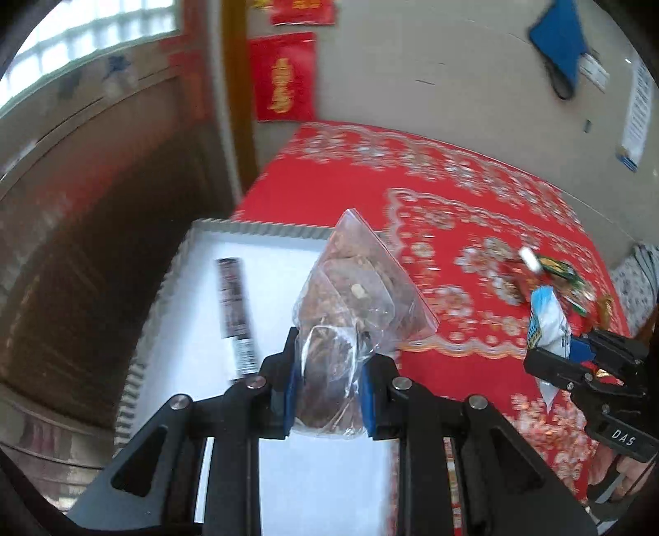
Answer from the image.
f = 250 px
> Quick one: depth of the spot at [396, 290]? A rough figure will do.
About 11 cm.
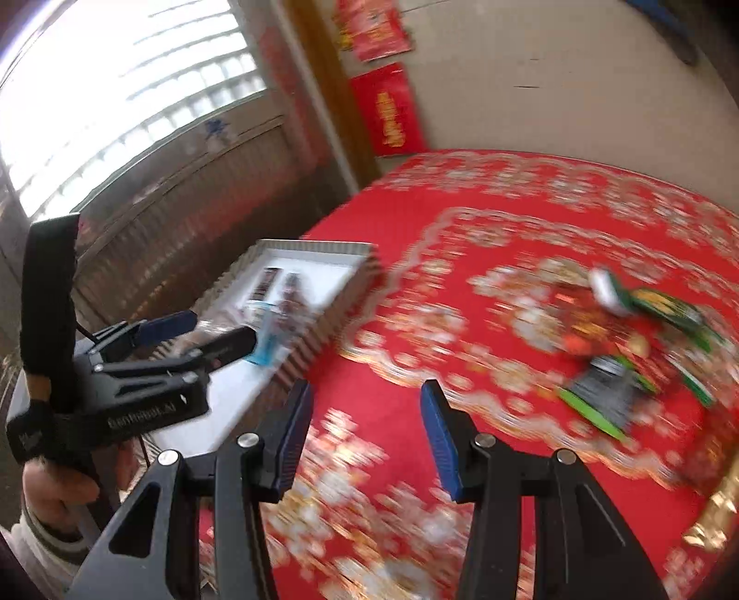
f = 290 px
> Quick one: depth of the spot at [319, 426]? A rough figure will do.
About 22 cm.
